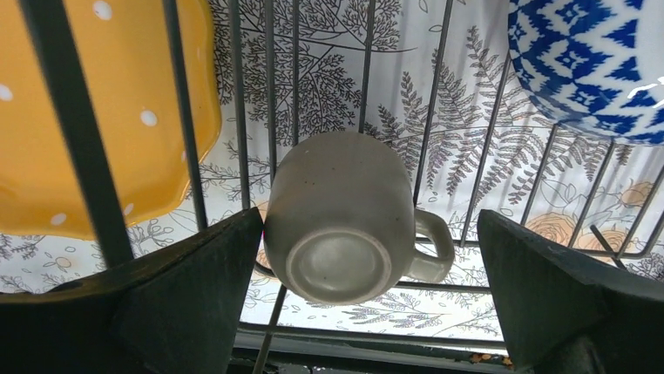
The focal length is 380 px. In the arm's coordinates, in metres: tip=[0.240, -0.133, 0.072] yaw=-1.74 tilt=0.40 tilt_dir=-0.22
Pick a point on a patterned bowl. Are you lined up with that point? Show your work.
Patterned bowl: pixel (624, 20)
Where the gripper would land: (365, 215)
Offset right in the picture ~ 0.078 m
Offset up in the picture ~ 0.073 m
Picture right, in the arm's axes = (cos(yaw), sin(yaw)) = (cos(-1.74), sin(-1.74)) = (-0.168, -0.986)
Picture up, in the arm's axes = (-sin(yaw), cos(yaw)) = (0.986, -0.168)
Move = offset right * picture right + offset up * picture up = 0.078 * (-0.168, -0.986) + 0.073 * (0.986, -0.168) = (0.059, -0.089) m
New position = tip + move = (0.240, -0.133) + (0.059, -0.089) = (0.299, -0.222) m
Length of the move = sqrt(0.059**2 + (-0.089)**2) = 0.107 m
Lined up (within 0.02 m)? 0.107 >= 0.02, so no
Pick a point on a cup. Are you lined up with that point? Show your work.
Cup: pixel (345, 221)
Where the gripper would land: (365, 215)
Offset right in the picture ~ -0.007 m
Offset up in the picture ~ 0.011 m
Picture right, in the arm's axes = (cos(yaw), sin(yaw)) = (cos(-1.74), sin(-1.74)) = (-0.168, -0.986)
Picture up, in the arm's axes = (-sin(yaw), cos(yaw)) = (0.986, -0.168)
Move = offset right * picture right + offset up * picture up = -0.007 * (-0.168, -0.986) + 0.011 * (0.986, -0.168) = (0.012, 0.005) m
New position = tip + move = (0.240, -0.133) + (0.012, 0.005) = (0.252, -0.128) m
Length of the move = sqrt(0.012**2 + 0.005**2) = 0.013 m
Lined up (within 0.02 m)? 0.013 < 0.02, so yes
